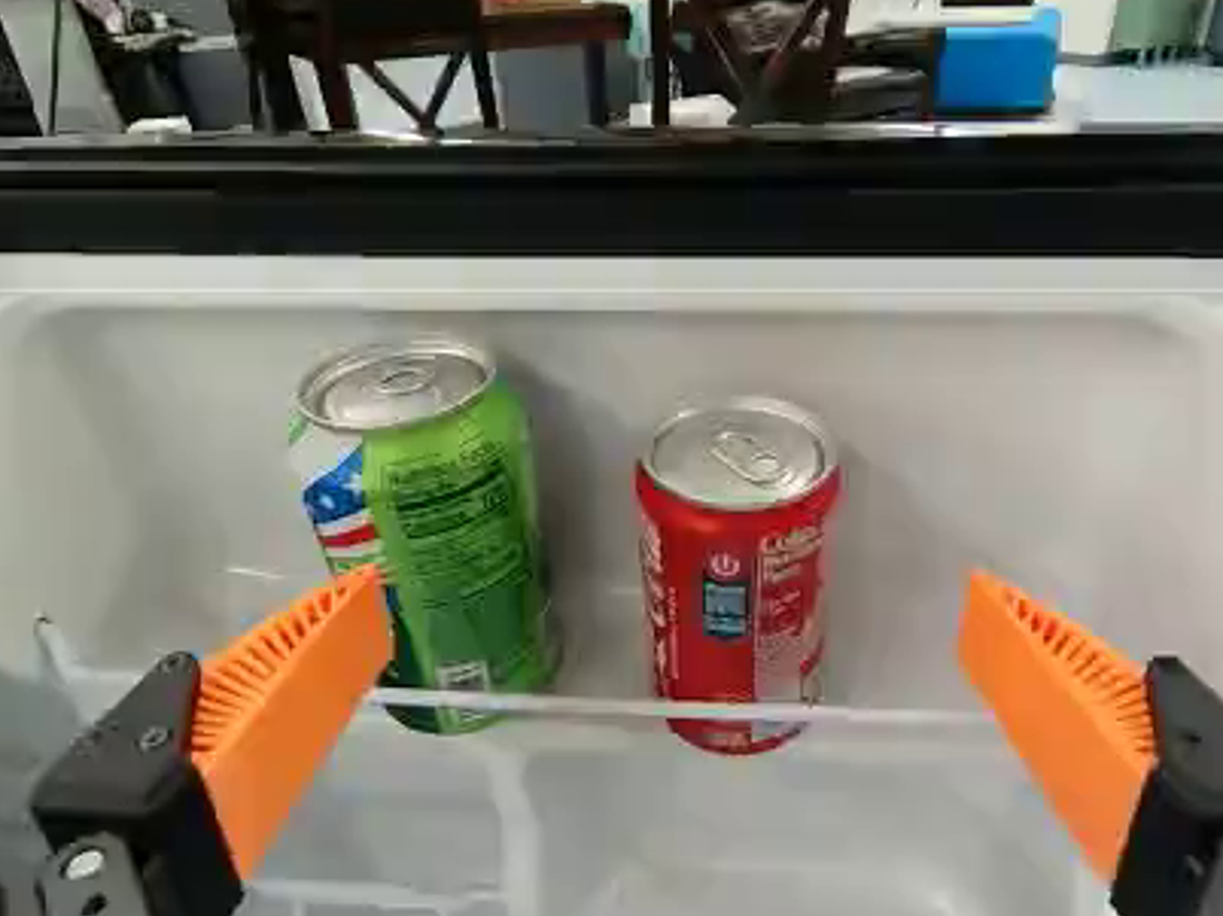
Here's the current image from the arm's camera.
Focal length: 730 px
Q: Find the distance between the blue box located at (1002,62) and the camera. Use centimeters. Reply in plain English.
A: Around 335.0 centimeters.
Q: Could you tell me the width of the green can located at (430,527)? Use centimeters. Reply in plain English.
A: Best guess: 5.8 centimeters.
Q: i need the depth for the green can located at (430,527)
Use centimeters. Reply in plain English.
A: Its depth is about 19.0 centimeters.
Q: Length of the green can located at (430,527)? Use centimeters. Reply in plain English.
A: Probably 10.3 centimeters.
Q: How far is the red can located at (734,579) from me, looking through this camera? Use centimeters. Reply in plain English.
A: Roughly 18.9 centimeters.
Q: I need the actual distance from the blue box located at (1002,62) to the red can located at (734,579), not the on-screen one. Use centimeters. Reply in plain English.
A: ~387.3 centimeters
